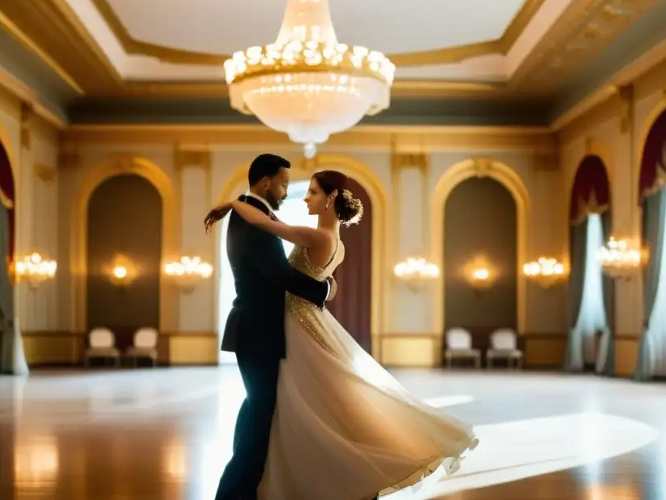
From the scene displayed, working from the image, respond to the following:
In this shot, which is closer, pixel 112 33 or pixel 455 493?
pixel 455 493

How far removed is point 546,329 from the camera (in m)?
16.8

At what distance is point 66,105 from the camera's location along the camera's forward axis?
16526 millimetres

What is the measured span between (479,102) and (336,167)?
2.66 m

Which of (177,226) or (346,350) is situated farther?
(177,226)

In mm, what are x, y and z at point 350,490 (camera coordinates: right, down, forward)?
(70, 944, 3891)

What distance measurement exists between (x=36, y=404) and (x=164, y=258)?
7.73 m

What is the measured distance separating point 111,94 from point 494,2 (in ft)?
22.1

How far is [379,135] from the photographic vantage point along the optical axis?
1685 centimetres

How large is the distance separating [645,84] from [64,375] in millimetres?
8888

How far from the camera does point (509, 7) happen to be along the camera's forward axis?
12.8 m

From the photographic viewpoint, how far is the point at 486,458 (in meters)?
5.84

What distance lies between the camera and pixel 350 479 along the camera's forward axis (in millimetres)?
3892

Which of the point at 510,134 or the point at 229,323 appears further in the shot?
the point at 510,134

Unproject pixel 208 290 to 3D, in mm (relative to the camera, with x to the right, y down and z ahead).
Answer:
(-2124, 696, 16775)

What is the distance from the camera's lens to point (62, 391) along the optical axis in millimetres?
10833

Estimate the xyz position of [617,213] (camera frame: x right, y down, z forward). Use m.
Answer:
(4.06, -0.52, 14.15)

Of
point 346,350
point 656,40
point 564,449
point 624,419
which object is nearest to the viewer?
point 346,350

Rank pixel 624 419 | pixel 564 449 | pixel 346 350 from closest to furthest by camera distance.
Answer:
pixel 346 350
pixel 564 449
pixel 624 419

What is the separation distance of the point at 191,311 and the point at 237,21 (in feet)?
18.1

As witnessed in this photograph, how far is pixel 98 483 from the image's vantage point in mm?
4868

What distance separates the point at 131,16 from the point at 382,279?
6.21 m

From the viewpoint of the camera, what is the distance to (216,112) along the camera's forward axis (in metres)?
16.7
